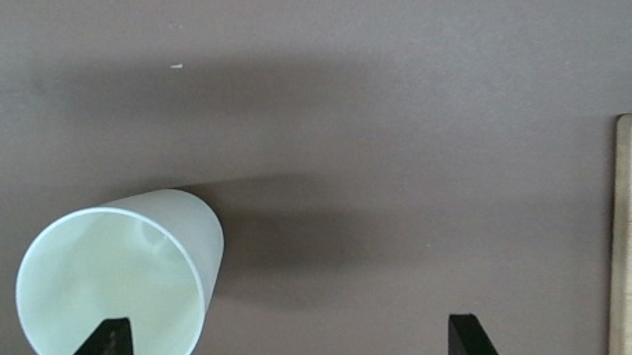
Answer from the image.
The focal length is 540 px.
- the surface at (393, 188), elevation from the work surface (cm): 0.0
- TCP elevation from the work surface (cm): 12.3
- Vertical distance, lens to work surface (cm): 27.9
